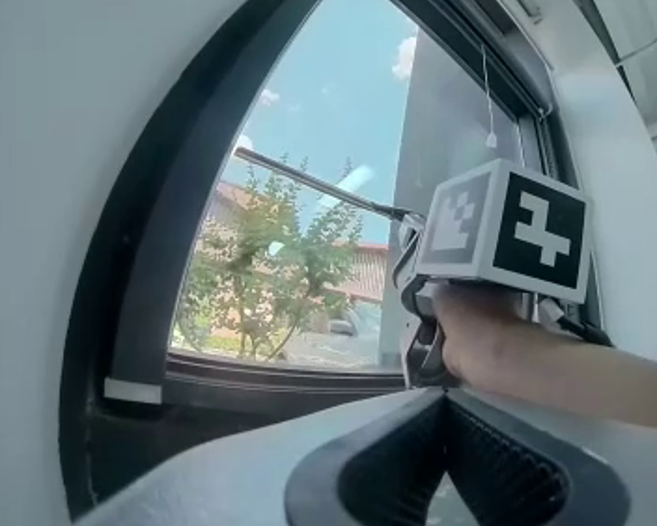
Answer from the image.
1. What depth does the camera see point (x=497, y=71) at? (in centimetres) Number only.
53.1
2. Which is farther away in this picture, point (x=237, y=314) or point (x=452, y=62)?
point (x=452, y=62)
3. Report the depth value at point (x=195, y=107). (in centimetres) Number only.
18.9
